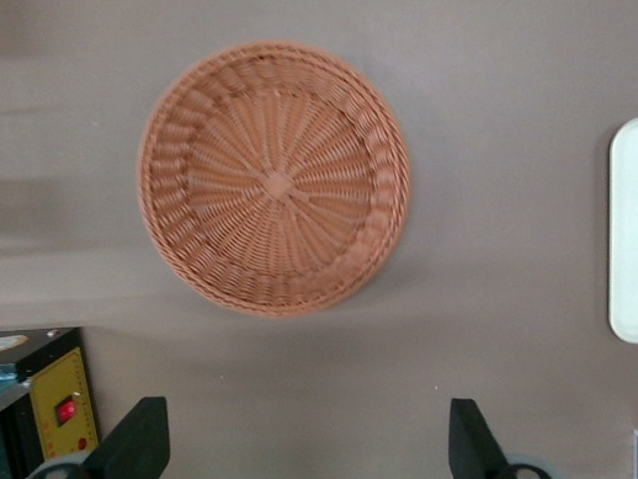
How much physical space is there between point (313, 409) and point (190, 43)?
1.532 feet

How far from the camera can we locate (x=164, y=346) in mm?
618

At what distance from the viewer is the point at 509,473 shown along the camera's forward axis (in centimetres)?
10.2

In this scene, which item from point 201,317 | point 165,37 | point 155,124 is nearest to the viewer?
point 155,124

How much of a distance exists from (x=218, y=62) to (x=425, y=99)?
0.229 meters

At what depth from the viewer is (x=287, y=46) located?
1.619ft

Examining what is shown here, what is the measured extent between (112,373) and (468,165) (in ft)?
1.702

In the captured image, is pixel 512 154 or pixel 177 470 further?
pixel 177 470

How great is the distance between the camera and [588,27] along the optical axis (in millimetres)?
513

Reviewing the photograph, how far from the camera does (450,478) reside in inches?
24.07

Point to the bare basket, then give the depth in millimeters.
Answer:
(276, 176), 560 millimeters

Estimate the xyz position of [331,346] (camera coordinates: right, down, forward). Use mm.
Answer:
(17, 135, 597)

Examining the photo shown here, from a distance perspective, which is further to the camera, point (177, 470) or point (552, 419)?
point (177, 470)

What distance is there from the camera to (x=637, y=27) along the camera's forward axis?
1.667 ft

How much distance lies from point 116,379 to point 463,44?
592 mm

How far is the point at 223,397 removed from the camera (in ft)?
2.040

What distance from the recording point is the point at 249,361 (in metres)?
0.611

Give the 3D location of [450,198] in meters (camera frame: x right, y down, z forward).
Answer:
(0.155, -0.048, 0.556)
